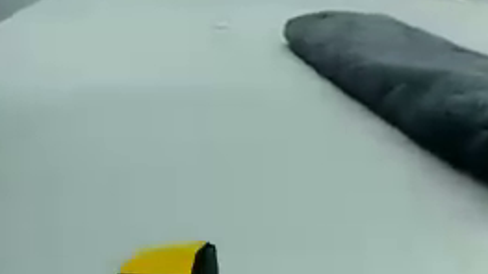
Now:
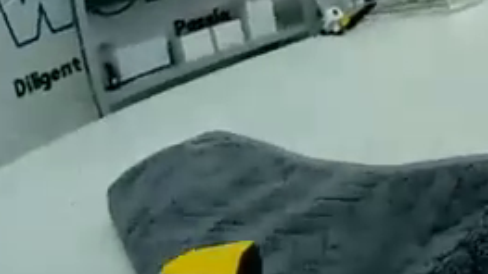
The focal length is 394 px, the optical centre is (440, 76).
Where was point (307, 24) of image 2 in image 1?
out of view
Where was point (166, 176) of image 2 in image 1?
[353, 24]
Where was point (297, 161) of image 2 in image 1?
[463, 46]
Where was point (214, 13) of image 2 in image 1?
out of view
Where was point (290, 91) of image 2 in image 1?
[426, 18]
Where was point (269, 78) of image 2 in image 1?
[403, 5]
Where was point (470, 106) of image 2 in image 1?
out of view
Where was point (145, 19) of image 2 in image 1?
out of view
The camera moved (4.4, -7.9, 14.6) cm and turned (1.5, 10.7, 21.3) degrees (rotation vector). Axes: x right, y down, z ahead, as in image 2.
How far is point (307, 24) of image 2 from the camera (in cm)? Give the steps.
In image 1: out of view, so can't triangulate
Estimated depth ~ 252.8 cm
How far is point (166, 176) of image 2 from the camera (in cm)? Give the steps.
In image 1: (353, 24)
Lens distortion: too large to triangulate
Estimated depth ~ 26.8 cm
